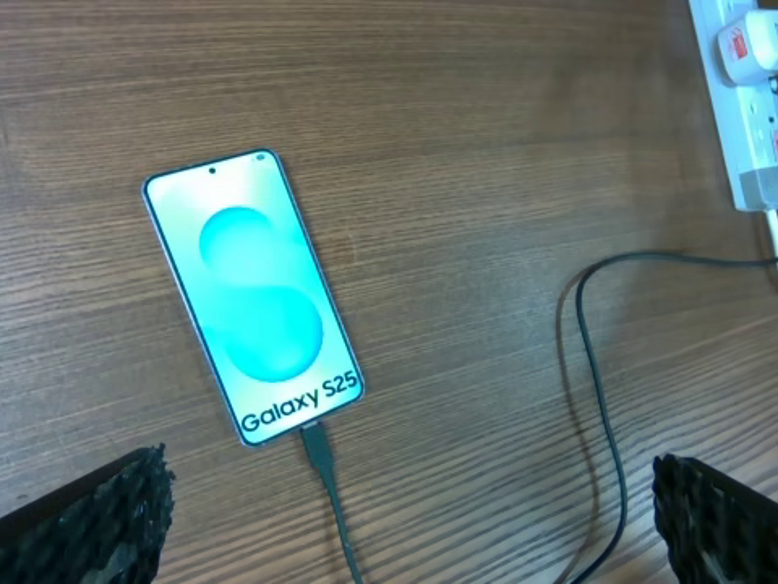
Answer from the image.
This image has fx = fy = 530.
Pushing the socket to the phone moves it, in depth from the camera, closer
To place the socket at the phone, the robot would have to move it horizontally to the left in the image.
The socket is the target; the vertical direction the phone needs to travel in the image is up.
